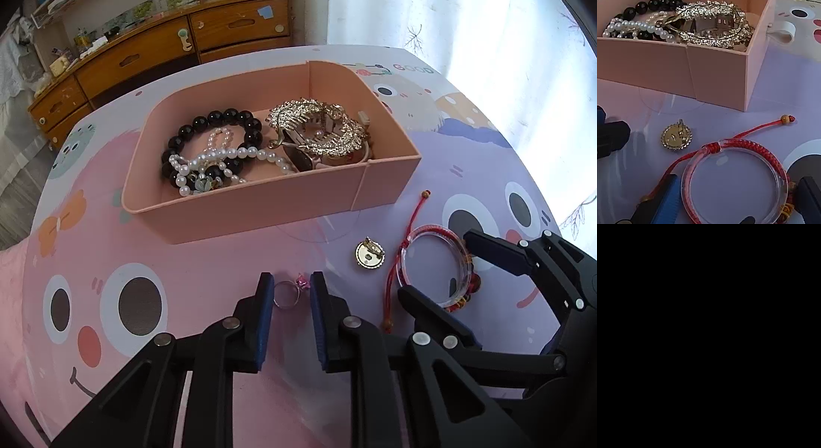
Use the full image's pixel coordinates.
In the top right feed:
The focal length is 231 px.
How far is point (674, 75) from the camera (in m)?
0.146
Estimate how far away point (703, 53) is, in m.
0.123
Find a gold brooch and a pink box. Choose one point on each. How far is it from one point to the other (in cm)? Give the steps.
Gold brooch: pixel (675, 136), depth ≈ 14.1 cm
Pink box: pixel (639, 58), depth ≈ 14.1 cm
Difference across the image ≈ 5.9 cm
Depth difference = 14.1 - 14.1 = 0.0 cm
Distance = √(difference across the image² + depth difference²) = √(5.9² + 0.0²) = 5.9 cm
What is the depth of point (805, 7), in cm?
24.5
